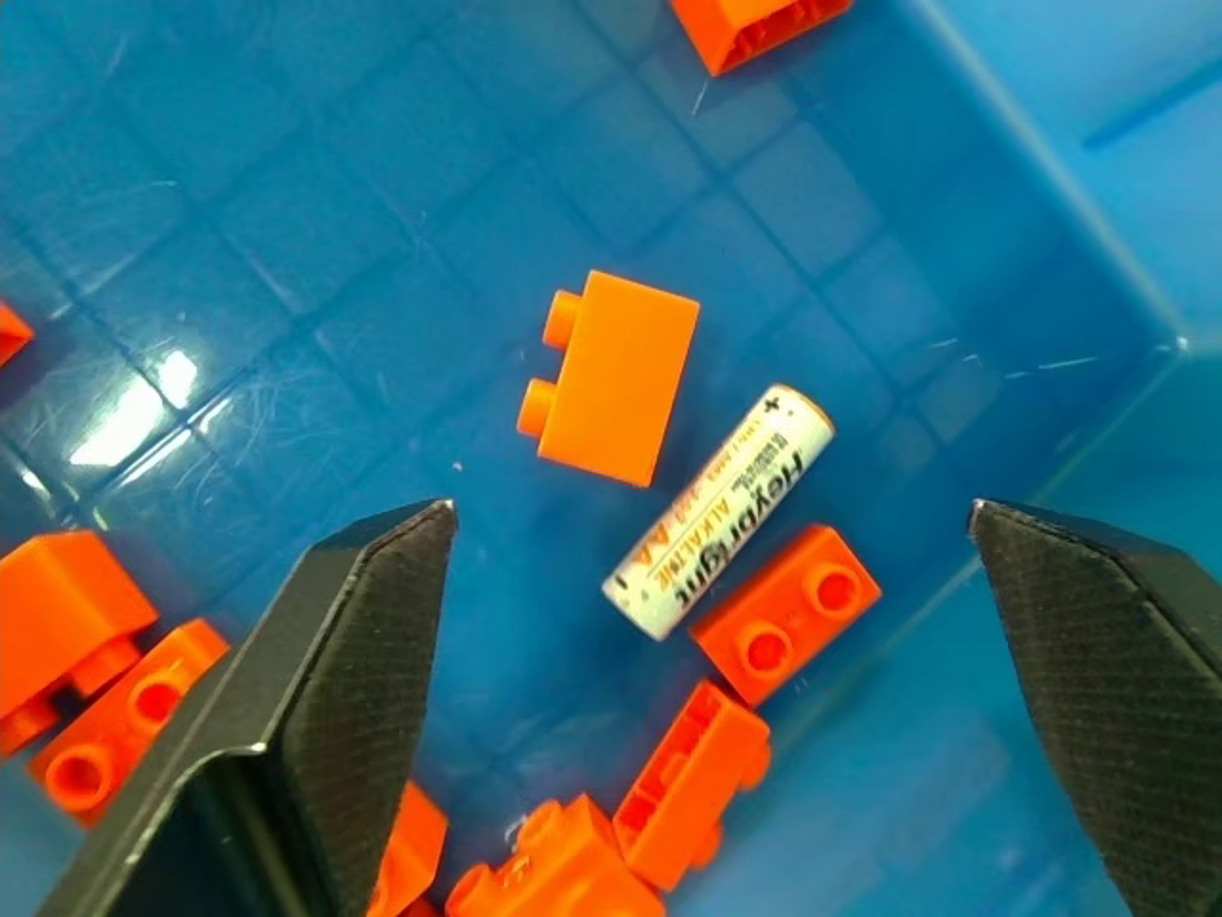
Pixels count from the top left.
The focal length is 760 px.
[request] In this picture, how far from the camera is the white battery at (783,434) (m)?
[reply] 0.140 m
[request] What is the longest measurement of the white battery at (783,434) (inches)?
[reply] 2.1 in
